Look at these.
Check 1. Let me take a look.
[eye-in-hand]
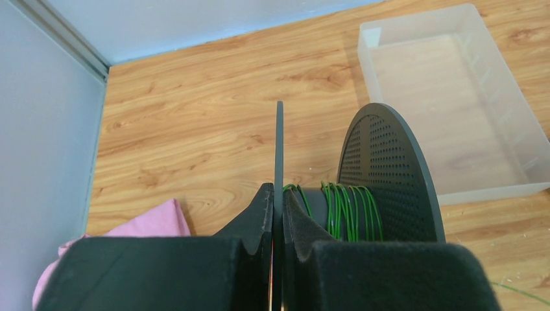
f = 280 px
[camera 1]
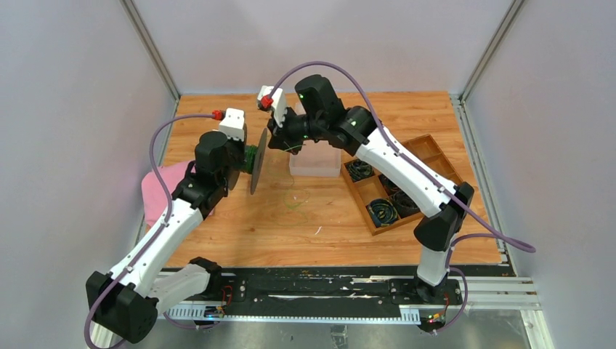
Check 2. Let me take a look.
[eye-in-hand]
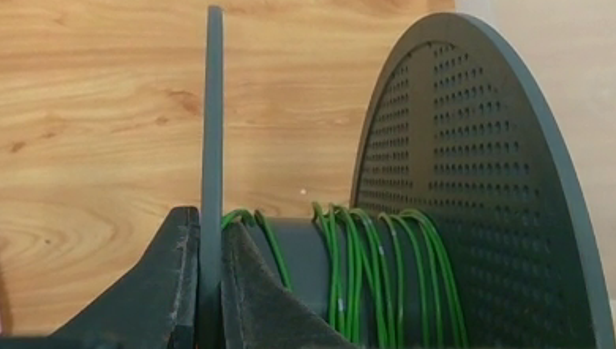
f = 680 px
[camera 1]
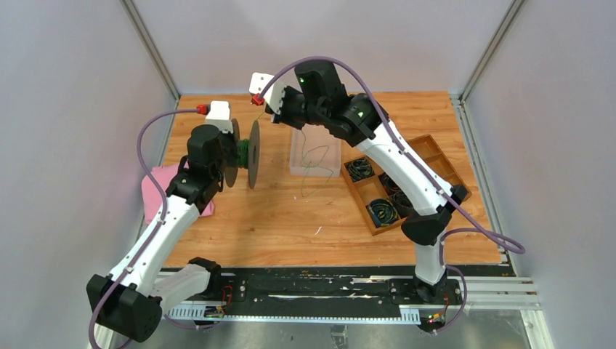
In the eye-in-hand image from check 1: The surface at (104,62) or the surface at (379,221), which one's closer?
The surface at (379,221).
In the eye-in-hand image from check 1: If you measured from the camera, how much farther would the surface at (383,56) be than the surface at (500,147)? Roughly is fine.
About 9 centimetres.
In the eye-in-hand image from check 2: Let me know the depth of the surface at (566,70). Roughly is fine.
About 47 centimetres.
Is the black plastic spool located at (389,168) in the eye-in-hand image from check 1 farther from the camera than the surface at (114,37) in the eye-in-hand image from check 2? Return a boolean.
False
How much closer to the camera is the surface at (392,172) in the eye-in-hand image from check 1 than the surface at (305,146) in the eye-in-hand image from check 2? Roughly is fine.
29 centimetres.
